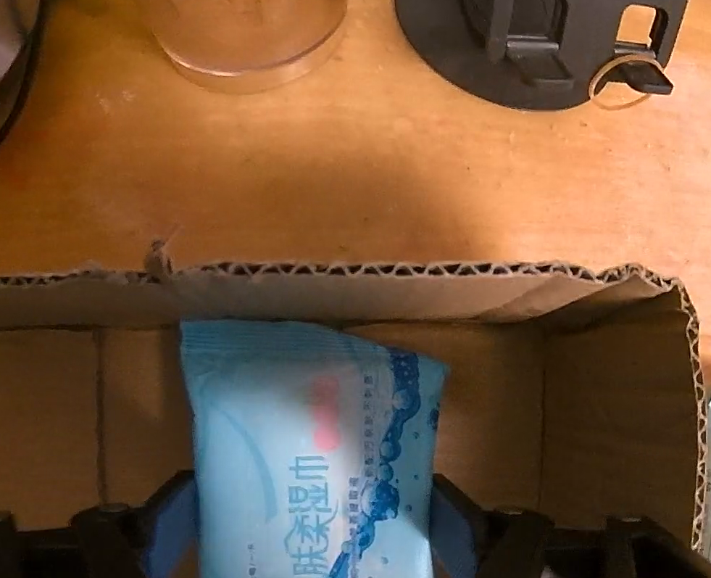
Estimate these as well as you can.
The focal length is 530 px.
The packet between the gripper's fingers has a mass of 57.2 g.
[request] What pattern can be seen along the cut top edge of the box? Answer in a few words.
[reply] Zigzag corrugated ridges
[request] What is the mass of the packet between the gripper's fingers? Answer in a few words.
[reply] 57.2 g
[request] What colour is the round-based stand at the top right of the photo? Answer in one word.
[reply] Black
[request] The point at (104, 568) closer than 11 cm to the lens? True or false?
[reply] true
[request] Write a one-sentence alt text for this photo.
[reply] A gripper reaches into an open cardboard box with a soft packet between its fingers, on a wooden surface.
